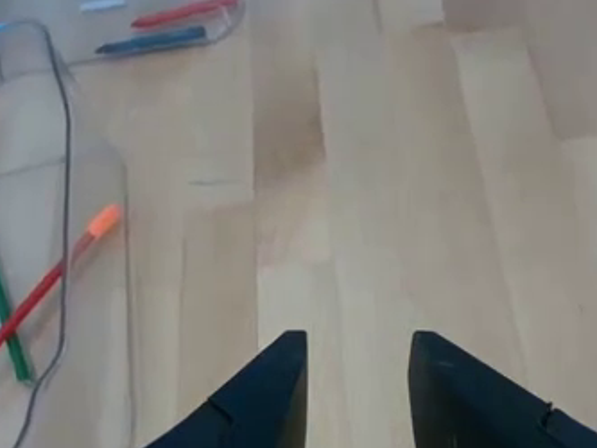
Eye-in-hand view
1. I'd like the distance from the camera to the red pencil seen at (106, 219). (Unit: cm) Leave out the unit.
37.6
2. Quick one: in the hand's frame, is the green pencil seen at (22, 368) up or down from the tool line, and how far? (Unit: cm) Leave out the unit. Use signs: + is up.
-12.2
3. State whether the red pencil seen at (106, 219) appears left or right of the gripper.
left
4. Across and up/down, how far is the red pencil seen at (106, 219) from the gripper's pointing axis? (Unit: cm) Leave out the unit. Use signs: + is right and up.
[-14.1, -4.8]
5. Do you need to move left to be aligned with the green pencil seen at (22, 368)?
yes
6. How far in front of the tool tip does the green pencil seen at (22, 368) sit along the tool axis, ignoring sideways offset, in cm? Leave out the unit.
20.4
